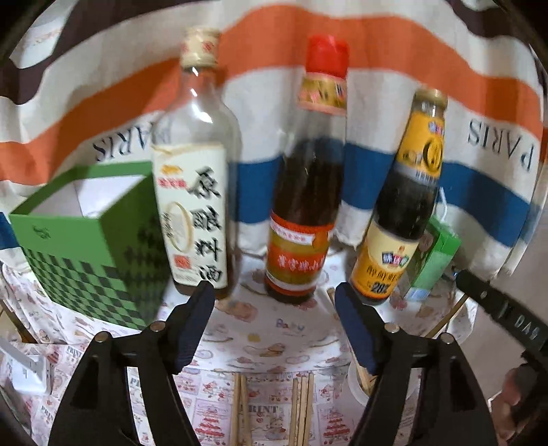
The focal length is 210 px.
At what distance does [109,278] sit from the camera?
4.86 inches

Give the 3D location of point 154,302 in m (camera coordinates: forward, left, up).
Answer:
(0.183, 0.122, -0.076)

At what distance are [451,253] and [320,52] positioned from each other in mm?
256

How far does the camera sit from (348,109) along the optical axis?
0.17 m

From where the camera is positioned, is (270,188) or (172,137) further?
(270,188)

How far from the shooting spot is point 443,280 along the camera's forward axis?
0.852 ft

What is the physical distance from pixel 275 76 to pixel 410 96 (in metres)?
0.12

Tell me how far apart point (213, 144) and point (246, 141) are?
0.132 feet

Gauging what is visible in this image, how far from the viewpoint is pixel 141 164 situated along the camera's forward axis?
0.21 meters

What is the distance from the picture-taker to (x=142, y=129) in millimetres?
201

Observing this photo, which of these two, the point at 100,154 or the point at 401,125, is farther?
the point at 100,154

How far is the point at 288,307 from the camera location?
0.727 feet

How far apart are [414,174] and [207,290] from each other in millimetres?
185

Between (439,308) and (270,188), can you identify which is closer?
(270,188)

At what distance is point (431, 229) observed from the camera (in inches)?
8.08

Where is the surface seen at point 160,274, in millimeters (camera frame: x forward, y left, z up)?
(202, 122, -49)

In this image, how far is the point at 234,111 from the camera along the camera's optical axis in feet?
0.51

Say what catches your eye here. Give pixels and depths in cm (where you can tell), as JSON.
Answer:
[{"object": "green checked box", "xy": [89, 261]}, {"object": "cup", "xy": [355, 384], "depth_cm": 17.9}]
